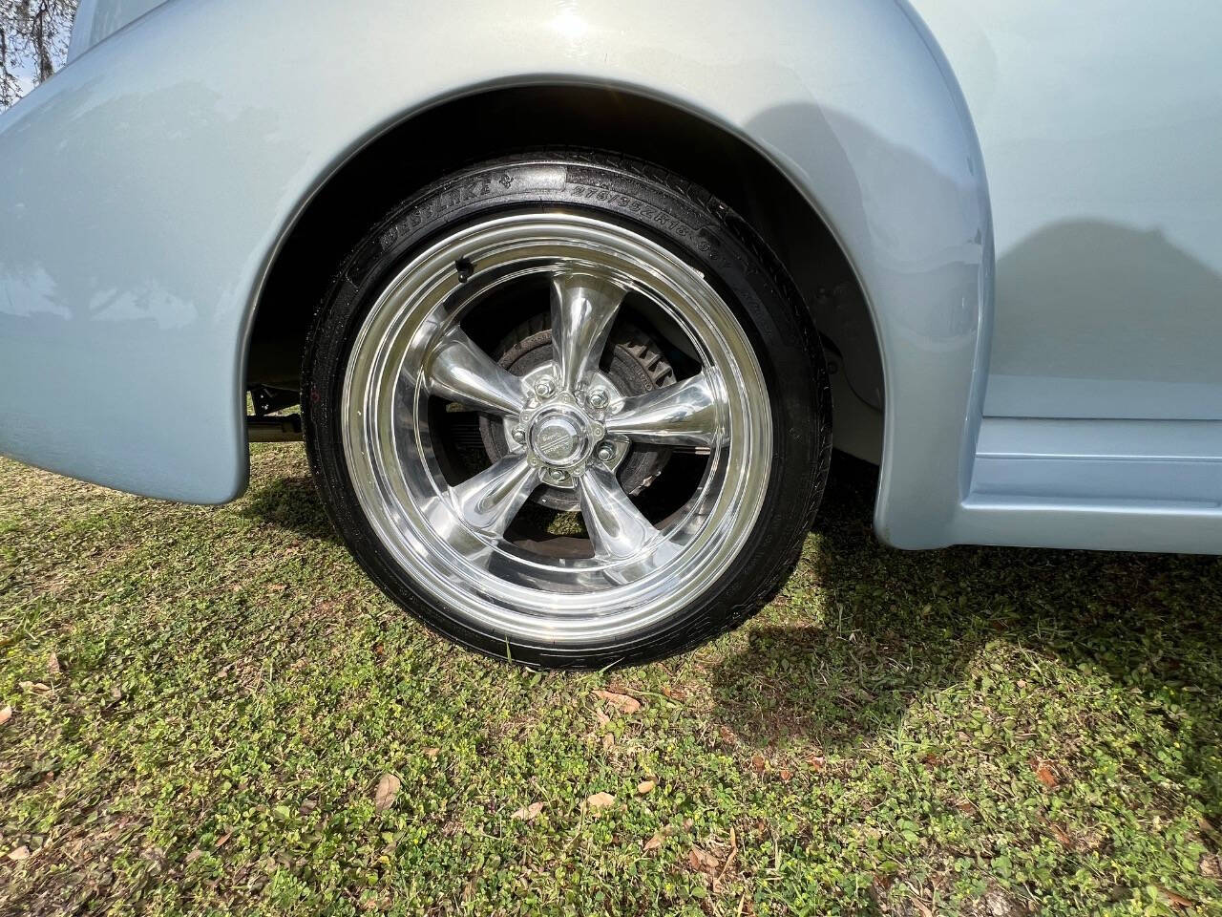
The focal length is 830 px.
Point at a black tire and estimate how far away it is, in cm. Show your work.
Pixel: (687, 241)
Edge pixels: (346, 260), (823, 487)
Size in pixels = √((823 - 346)² + (487 - 260)²) = 528 px
Physical size ≈ 62.9 cm
Depth = focal length · physical size / size in pixels = 830 · 62.9 / 528 = 98.9 cm
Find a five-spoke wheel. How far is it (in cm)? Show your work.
Pixel: (549, 435)
Edge pixels: (351, 284), (747, 610)
Size in pixels = √((747 - 351)² + (610 - 284)²) = 513 px
Physical size ≈ 69.3 cm
Depth = focal length · physical size / size in pixels = 830 · 69.3 / 513 = 112.1 cm
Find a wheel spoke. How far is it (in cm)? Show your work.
Pixel: (580, 323)
Edge pixels: (568, 390), (590, 274)
Size in pixels = √((590 - 568)² + (390 - 274)²) = 118 px
Physical size ≈ 15.9 cm
Depth = focal length · physical size / size in pixels = 830 · 15.9 / 118 = 111.8 cm
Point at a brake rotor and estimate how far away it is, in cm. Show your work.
Pixel: (626, 376)
Edge pixels: (498, 348), (670, 450)
Size in pixels = √((670 - 498)² + (450 - 348)²) = 200 px
Physical size ≈ 29.3 cm
Depth = focal length · physical size / size in pixels = 830 · 29.3 / 200 = 121.6 cm
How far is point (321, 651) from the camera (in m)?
1.188
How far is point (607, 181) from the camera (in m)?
0.960
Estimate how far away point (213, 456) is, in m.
1.015
